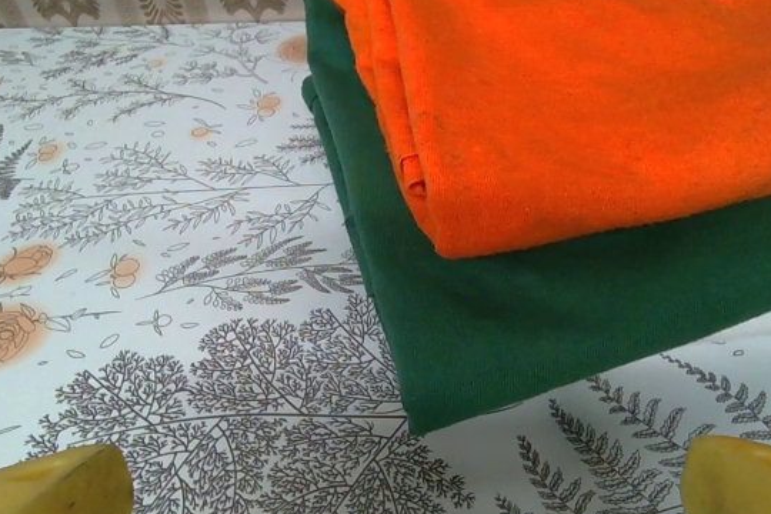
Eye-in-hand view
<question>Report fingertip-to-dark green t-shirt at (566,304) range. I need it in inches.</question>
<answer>3.0 inches.</answer>
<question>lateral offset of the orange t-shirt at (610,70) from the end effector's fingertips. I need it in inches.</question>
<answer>Probably 2.7 inches right.</answer>
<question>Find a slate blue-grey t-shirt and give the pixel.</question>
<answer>There isn't a slate blue-grey t-shirt in this view.</answer>
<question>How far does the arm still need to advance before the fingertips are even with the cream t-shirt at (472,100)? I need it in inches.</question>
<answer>I can't tell, because I don't see any cream t-shirt.</answer>
